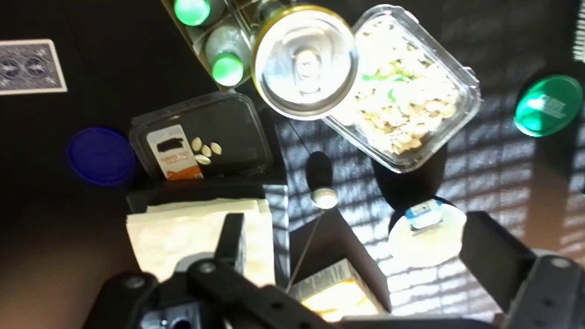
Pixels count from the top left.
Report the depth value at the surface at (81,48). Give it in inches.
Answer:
19 inches
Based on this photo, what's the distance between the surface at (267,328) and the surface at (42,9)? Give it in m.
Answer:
0.52 metres
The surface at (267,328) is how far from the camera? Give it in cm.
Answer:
8 centimetres
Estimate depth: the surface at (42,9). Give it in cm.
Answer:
46 centimetres
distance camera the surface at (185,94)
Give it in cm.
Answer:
52 centimetres
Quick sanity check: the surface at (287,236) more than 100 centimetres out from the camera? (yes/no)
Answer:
No
